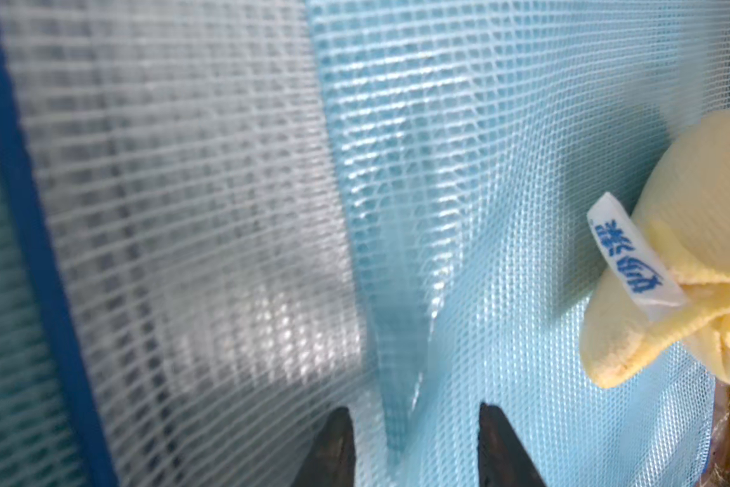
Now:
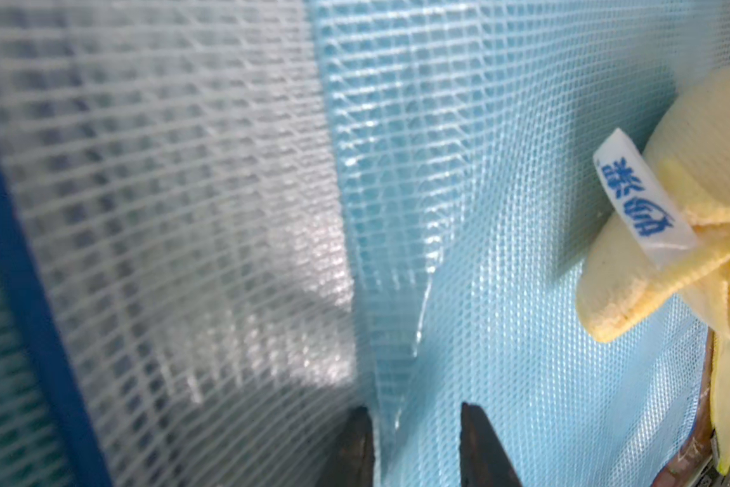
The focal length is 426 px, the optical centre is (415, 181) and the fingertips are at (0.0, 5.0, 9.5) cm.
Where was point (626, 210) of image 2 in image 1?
[619, 268]
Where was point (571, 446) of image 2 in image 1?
[581, 476]
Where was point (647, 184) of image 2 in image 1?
[636, 245]
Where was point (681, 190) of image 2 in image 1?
[668, 251]
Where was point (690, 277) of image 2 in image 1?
[682, 333]
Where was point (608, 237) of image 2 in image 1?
[605, 287]
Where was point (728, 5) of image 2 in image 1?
[717, 46]
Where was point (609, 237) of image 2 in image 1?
[605, 287]
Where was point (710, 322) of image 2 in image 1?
[707, 366]
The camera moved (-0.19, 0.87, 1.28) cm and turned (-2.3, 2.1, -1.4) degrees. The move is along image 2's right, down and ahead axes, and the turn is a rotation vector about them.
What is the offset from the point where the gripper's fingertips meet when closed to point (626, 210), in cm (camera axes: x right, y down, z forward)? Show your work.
Match in image 1: (619, 268)
Lens distortion: small, but non-square pixels can throw off triangulation
Estimated depth ≈ 10.7 cm
Right of the camera = (x − centre x) × depth / focal length = (626 − 415) × 10.7 / 426 = 5.3 cm
Down from the camera = (y − centre y) × depth / focal length = (210 − 181) × 10.7 / 426 = 0.7 cm
From the fingertips = (right, down, depth) − fingertips = (5.3, 0.7, 10.7) − (0.0, 5.0, 9.5) = (5.3, -4.3, 1.2) cm
Between the fingers? no
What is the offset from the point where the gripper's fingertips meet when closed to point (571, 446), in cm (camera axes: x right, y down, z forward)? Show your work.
Match in image 1: (581, 476)
Lens distortion: small, but non-square pixels can throw off triangulation
Estimated depth ≈ 16.6 cm
Right of the camera ≈ 6.1 cm
Down from the camera ≈ 9.7 cm
From the fingertips = (right, down, depth) − fingertips = (6.1, 9.7, 16.6) − (0.0, 5.0, 9.5) = (6.1, 4.7, 7.1) cm
Between the fingers? no
